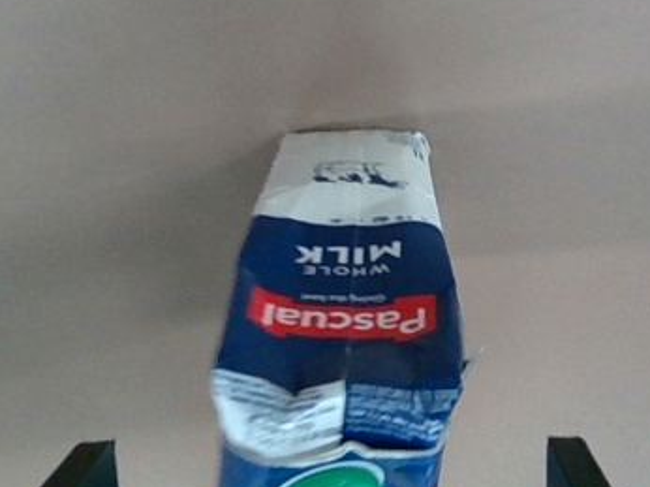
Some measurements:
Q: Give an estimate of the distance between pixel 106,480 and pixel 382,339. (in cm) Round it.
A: Roughly 7 cm
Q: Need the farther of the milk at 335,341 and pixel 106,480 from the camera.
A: The milk at 335,341
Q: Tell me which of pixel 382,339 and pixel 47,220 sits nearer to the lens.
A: Pixel 382,339
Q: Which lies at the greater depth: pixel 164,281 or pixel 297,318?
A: Pixel 164,281
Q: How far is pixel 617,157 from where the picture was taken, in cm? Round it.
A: Roughly 35 cm
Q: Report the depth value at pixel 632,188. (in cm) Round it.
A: Roughly 36 cm
